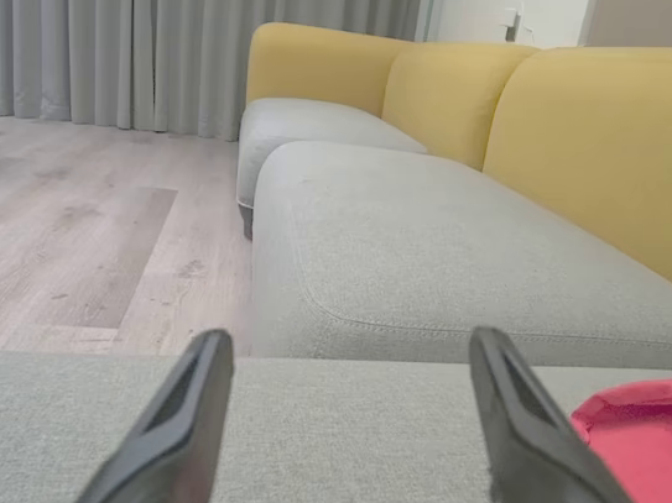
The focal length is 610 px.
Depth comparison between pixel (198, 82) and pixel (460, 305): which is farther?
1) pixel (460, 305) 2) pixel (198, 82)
2
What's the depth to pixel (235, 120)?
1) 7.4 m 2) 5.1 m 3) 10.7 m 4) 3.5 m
4
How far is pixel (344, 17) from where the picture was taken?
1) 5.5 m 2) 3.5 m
2
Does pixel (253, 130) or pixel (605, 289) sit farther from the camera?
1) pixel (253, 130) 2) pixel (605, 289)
1
